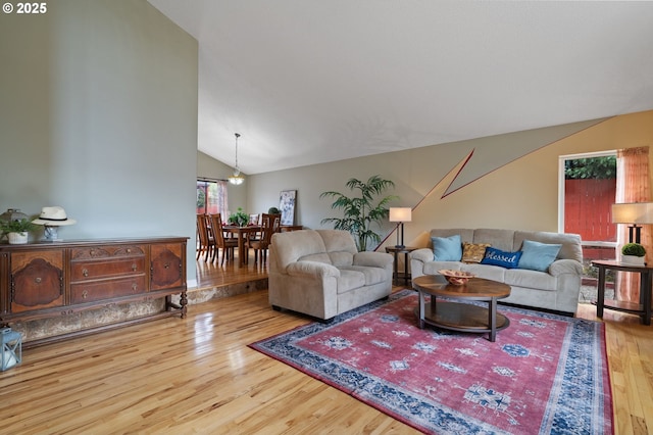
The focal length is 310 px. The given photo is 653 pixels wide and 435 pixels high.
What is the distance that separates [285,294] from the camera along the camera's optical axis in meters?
3.47

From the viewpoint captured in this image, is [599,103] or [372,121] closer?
[599,103]

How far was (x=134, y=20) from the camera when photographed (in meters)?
3.52

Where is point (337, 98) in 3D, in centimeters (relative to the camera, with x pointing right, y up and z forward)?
(16, 177, 462)

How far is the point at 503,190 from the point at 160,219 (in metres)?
4.82

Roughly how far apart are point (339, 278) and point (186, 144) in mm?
2615

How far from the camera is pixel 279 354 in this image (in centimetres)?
246

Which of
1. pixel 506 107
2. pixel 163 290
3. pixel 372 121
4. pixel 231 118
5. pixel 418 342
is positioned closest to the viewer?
pixel 418 342

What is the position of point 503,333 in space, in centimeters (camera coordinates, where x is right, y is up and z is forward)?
(169, -111, 297)

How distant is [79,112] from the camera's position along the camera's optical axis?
3.12 metres

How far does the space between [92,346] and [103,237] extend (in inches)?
45.8

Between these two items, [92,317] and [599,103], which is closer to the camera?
[92,317]

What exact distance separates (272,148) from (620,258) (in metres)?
6.04

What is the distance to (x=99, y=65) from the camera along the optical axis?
10.7 ft

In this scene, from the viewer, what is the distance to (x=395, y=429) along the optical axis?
162 centimetres

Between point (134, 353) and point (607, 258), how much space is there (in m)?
5.66

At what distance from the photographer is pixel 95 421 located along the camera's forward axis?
1678 mm

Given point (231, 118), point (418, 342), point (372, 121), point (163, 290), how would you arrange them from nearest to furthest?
point (418, 342) → point (163, 290) → point (372, 121) → point (231, 118)

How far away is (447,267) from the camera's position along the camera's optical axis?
4184 millimetres

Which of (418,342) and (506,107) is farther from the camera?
(506,107)

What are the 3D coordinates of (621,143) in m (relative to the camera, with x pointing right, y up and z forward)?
(3.69, 0.92, 3.88)

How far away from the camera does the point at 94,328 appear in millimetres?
2895

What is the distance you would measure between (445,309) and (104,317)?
3.51 m
